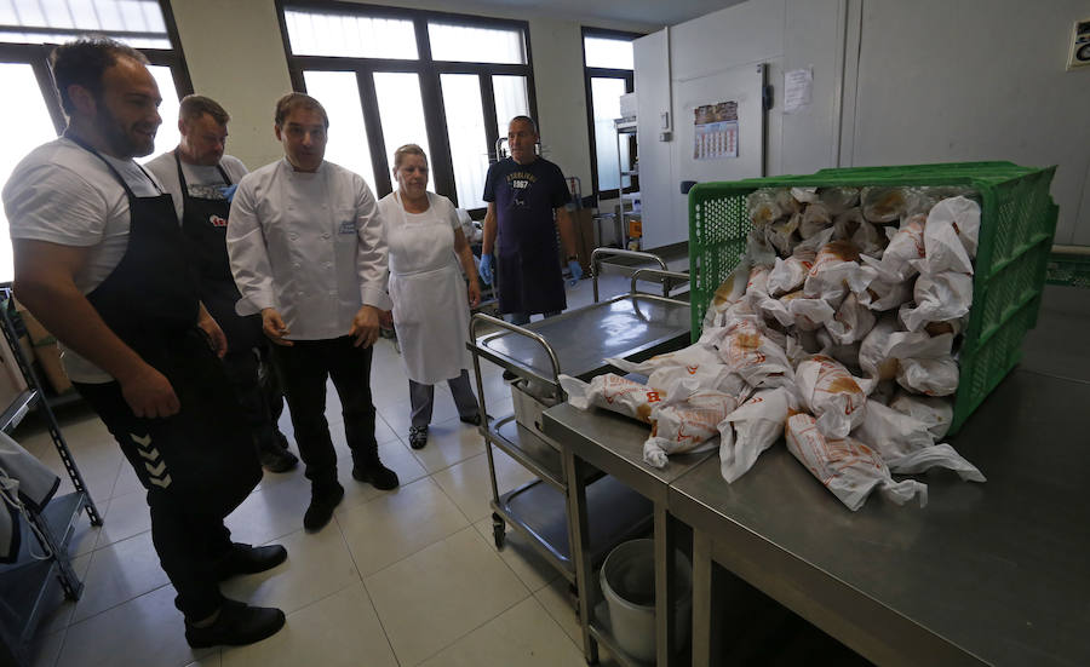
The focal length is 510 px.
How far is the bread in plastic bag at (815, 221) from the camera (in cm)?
97.0
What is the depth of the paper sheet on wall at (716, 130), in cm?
297.5
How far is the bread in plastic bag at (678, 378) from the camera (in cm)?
95.0
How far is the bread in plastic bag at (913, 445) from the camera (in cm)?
73.3
